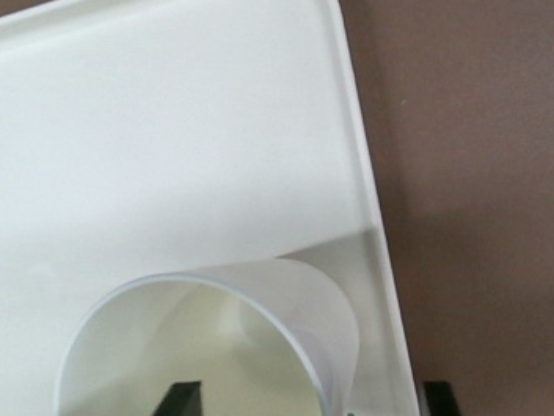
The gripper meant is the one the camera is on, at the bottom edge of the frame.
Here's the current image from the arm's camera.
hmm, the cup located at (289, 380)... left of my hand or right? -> left
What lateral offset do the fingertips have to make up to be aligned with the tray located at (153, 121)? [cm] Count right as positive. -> -6.5
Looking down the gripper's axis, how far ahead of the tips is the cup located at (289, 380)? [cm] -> 6.3
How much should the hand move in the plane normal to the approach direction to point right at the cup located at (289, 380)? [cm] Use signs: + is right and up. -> [-1.0, -2.1]
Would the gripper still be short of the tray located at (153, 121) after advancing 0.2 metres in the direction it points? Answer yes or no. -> no
